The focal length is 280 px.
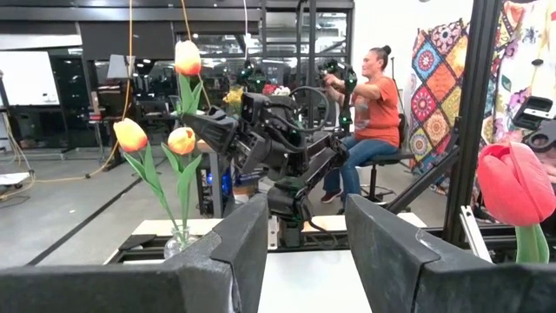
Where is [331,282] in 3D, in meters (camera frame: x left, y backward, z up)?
(-0.094, -0.520, -0.228)

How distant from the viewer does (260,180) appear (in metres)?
2.63

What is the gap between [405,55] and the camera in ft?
10.97

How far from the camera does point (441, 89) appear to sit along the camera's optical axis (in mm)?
2854

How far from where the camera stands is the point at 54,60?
3.65m

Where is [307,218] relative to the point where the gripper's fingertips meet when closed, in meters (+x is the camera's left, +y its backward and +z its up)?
(-0.045, -0.489, -0.107)

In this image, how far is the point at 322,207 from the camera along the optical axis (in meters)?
2.62

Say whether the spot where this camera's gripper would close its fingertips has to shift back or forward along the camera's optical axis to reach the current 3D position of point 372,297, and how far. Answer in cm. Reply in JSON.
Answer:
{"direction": "back", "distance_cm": 2.7}

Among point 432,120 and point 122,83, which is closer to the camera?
point 432,120

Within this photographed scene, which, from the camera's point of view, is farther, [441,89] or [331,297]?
[441,89]

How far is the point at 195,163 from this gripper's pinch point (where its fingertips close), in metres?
0.33

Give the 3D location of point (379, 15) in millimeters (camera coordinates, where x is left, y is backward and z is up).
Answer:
(-1364, -3878, 1997)

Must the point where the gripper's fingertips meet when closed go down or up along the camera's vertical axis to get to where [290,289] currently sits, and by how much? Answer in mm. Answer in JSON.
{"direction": "down", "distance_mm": 216}

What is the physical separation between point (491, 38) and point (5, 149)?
5309mm

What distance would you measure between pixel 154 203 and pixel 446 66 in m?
3.25

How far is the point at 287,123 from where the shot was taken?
0.50 metres

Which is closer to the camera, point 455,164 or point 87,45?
point 455,164

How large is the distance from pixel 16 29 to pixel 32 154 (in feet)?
5.41

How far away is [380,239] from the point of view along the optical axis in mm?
75

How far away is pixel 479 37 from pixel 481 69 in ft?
0.19

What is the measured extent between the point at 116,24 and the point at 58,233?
8.860ft

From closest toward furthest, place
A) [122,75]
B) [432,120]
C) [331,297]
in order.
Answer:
[331,297] → [432,120] → [122,75]

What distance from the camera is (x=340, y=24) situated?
432.7 centimetres

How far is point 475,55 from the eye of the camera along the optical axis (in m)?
0.53

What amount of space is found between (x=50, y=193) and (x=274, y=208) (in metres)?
3.64

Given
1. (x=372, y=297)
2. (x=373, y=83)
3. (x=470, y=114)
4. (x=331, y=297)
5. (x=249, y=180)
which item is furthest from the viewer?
(x=249, y=180)

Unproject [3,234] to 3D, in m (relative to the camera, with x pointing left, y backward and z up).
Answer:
(2.325, -2.337, -0.628)
